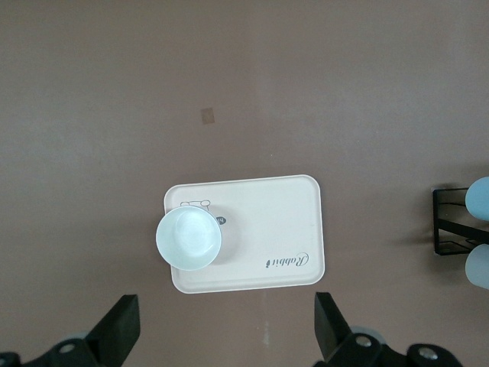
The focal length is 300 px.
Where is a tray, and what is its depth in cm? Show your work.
Pixel: (283, 228)
Edges: (240, 179), (249, 289)
Size in the image = sqrt((249 - 240)^2 + (289 - 179)^2) = 110 px
Real size ≈ 22.2 cm
Distance from the camera = focal length * real size / size in the image = 300 * 22.2 / 110 = 60.5 cm
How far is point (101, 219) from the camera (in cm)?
59.4
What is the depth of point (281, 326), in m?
0.604
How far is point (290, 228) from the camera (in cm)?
58.8
